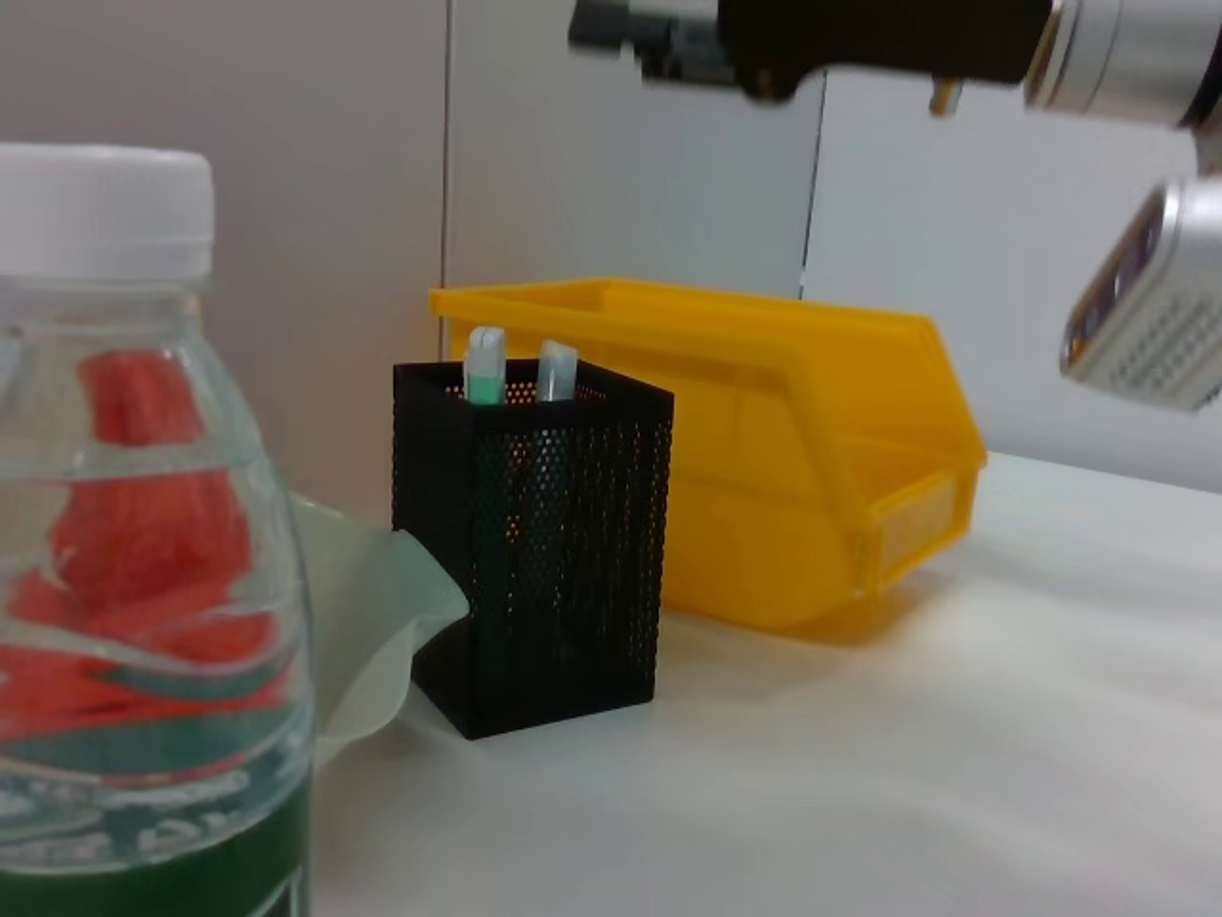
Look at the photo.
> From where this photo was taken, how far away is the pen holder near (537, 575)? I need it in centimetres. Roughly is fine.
37
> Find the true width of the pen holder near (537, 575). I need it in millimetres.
79
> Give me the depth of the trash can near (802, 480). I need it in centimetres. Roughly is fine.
44
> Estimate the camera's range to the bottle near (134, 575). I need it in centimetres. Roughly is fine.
16
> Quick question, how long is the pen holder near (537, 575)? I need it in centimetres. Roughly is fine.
13
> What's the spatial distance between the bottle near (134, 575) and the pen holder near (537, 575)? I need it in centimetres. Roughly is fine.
21
